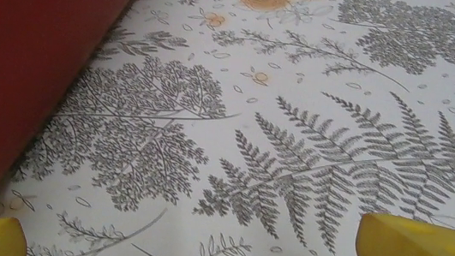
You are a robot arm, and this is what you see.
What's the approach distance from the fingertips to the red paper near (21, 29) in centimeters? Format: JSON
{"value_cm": 8.0}

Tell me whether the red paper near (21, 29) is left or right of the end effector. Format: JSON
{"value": "left"}

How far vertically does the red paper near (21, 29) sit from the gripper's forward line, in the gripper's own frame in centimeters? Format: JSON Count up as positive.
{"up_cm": 4.0}

